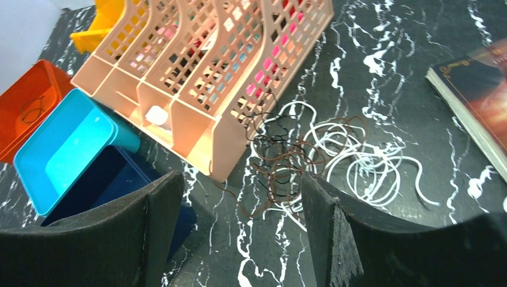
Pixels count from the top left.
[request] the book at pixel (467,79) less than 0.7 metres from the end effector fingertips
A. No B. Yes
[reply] B
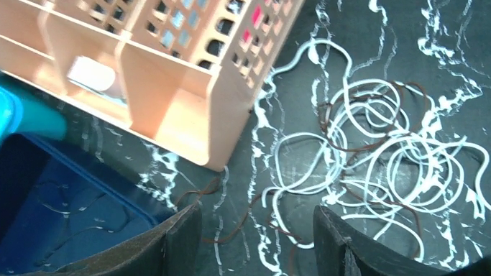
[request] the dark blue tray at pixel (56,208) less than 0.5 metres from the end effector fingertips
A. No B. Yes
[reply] B
